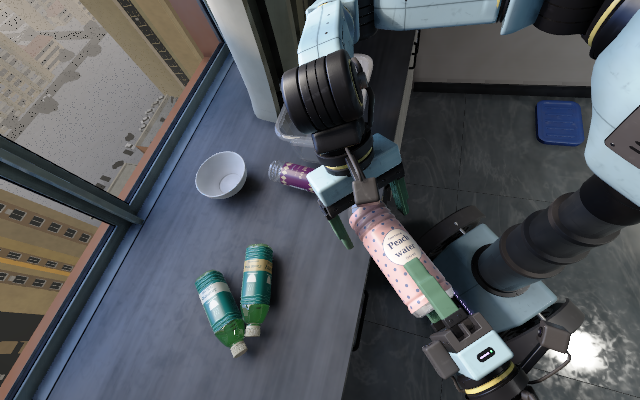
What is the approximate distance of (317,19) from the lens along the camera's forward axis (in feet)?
1.20

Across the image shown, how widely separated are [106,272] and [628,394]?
6.234ft

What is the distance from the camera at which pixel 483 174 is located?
1590 millimetres

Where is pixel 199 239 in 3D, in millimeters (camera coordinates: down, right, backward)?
(111, -337, -781)

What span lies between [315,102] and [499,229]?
1.52 meters

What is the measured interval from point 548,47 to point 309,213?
168.2 cm

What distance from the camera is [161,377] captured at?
25.11 inches

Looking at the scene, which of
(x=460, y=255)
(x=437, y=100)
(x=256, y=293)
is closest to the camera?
(x=256, y=293)

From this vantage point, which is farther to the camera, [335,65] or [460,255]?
[460,255]

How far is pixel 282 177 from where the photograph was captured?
2.477 feet

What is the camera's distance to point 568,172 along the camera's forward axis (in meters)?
1.50

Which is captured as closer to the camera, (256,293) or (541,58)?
(256,293)

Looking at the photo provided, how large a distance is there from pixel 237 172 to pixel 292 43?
396mm

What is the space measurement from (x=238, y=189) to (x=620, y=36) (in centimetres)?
74.5

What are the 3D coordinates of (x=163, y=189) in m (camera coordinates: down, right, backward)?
(-0.034, -0.500, -0.892)

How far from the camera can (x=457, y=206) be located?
1.54 m

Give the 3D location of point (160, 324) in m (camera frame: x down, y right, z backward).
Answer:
(0.310, -0.397, -0.694)

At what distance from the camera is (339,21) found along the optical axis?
1.091ft

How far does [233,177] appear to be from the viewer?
845 mm

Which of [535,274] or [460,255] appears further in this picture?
[460,255]

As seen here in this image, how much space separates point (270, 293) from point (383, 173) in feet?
1.47

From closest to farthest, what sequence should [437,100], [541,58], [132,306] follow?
[132,306] → [541,58] → [437,100]

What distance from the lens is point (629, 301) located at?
47.35 inches
